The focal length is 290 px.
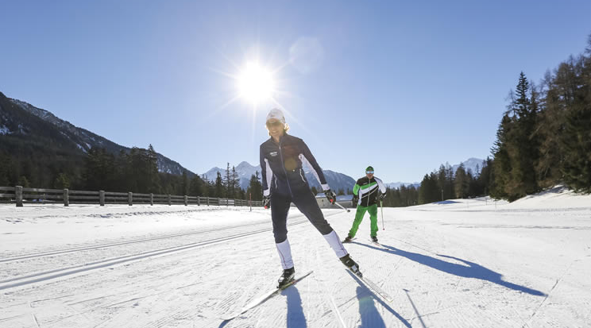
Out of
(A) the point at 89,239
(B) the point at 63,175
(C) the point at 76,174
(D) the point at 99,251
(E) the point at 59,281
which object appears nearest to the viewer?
(E) the point at 59,281

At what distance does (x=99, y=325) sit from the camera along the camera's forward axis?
226 cm

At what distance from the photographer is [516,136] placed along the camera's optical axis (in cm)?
3126

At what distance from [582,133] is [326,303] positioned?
28.9 metres

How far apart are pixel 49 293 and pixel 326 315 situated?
291 cm

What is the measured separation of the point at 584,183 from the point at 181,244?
28.4 m

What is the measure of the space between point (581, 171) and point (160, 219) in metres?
29.6

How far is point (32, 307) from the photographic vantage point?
264 centimetres

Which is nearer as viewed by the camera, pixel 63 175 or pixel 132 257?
pixel 132 257

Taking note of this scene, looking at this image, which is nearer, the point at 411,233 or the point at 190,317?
the point at 190,317

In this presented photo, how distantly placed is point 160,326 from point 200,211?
21.9 m

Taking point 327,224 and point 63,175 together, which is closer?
point 327,224

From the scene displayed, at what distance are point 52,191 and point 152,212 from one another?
4927 mm

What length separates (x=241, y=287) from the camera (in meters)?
3.22

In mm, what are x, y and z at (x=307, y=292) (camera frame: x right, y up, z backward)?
(130, -1355, -3023)

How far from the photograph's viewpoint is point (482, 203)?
40.0 m

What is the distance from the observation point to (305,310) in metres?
2.51

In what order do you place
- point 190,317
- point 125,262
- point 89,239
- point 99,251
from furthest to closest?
point 89,239, point 99,251, point 125,262, point 190,317

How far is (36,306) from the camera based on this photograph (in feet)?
8.71

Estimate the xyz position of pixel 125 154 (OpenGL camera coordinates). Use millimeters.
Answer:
(-35507, 1931, -61017)

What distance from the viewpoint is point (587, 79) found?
2200 centimetres

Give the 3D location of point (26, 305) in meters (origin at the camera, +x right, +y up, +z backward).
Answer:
(-2.49, -1.31, -2.69)

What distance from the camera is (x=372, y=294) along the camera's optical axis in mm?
2934
